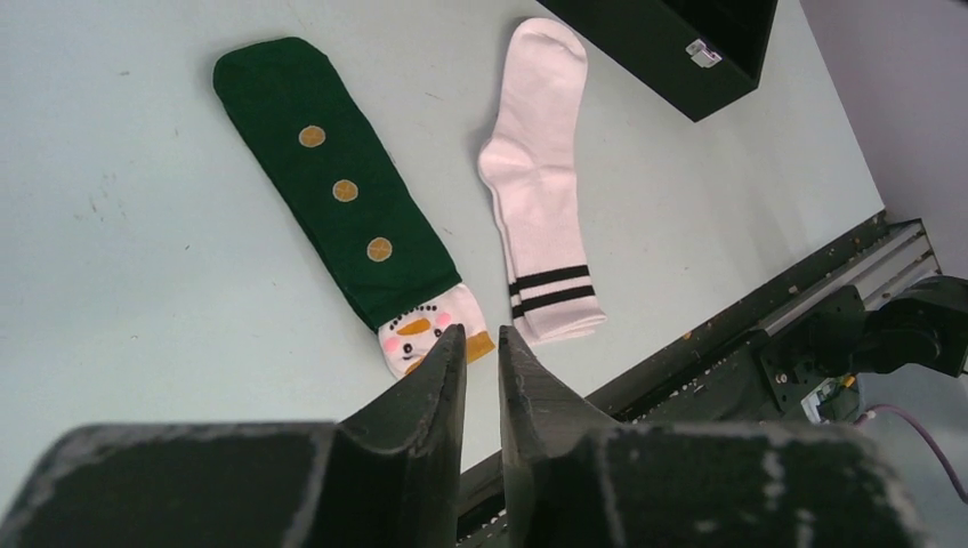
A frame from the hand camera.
If I drag the dark green sock @ (300, 122) straight away from the white sock @ (525, 162), which way does it move in the image, left or right?
A: left
B: right
A
In standard image pixel coordinates, would the check x(the white sock @ (525, 162)) < x(the dark green sock @ (300, 122)) pass?
A: no
B: yes
A
